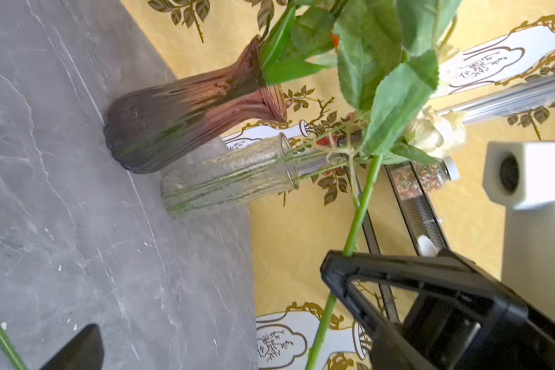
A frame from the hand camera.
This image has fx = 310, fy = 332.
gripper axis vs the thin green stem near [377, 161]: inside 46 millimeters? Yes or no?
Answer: No
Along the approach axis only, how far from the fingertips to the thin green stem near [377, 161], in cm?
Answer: 9.7
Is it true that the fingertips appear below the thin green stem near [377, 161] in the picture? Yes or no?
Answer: Yes
